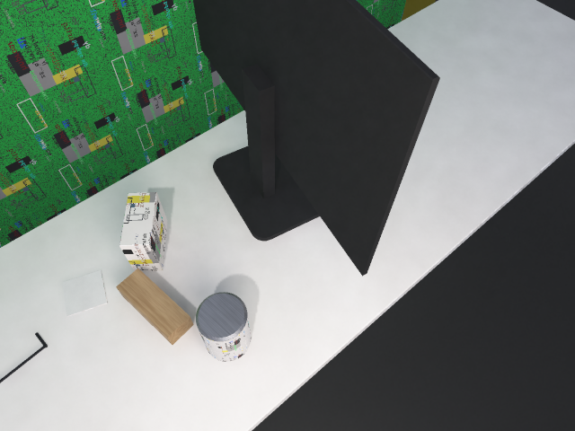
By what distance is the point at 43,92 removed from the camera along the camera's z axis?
96.6 centimetres

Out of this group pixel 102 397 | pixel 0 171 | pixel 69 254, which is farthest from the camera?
pixel 0 171

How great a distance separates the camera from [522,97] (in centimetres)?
107.0

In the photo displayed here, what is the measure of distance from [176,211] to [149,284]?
0.574 feet

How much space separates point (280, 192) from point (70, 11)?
0.540 meters

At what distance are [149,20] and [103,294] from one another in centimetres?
61.7

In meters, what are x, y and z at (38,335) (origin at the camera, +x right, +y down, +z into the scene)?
(-0.403, 0.194, 0.739)

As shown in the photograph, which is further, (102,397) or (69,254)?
(69,254)

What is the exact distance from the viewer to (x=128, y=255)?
756 mm

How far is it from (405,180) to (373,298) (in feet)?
0.891

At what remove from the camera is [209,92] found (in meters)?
1.293

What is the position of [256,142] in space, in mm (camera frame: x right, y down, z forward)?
(-52, -124, 775)

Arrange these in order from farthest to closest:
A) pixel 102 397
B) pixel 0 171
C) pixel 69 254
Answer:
pixel 0 171 → pixel 69 254 → pixel 102 397

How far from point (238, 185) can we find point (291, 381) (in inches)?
15.13

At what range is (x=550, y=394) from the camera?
131.8 cm

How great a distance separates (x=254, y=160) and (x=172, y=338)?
33.7cm

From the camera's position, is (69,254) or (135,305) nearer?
(135,305)

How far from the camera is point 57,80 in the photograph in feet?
3.174

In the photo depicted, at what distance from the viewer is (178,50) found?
1.125 m

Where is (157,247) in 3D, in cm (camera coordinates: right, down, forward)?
(-22.1, 5.4, 77.9)

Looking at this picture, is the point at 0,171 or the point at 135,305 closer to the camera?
the point at 135,305

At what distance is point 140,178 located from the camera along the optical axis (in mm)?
921

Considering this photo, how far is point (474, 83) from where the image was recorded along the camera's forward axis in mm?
1092
